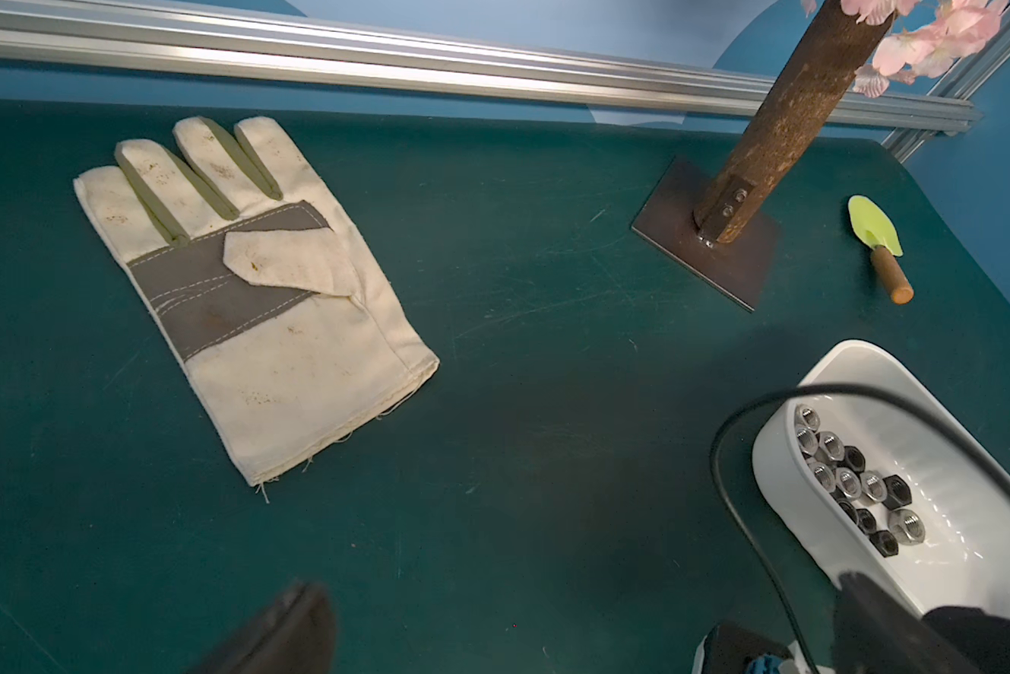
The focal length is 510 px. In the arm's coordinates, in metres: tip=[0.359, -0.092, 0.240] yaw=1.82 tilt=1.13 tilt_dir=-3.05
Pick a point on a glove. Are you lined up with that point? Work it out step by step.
Glove: pixel (270, 313)
Spot straight below the gripper: (441, 653)
Offset right in the image ≈ -0.134 m
Offset up in the image ≈ 0.166 m
Image right, in the arm's axes = (cos(yaw), sin(yaw)) = (cos(1.82), sin(1.82)) = (-0.247, 0.969)
Image up, in the arm's axes = (-sin(yaw), cos(yaw)) = (-0.969, -0.247)
Move = offset right × image right + offset up × image up = -0.134 × (-0.247, 0.969) + 0.166 × (-0.969, -0.247) = (-0.128, -0.171) m
New position = tip + move = (0.359, -0.092) + (-0.128, -0.171) = (0.231, -0.263) m
Length of the move = √((-0.128)² + (-0.171)²) = 0.214 m
Lined up (within 0.02 m)? 0.214 ≥ 0.02, so no
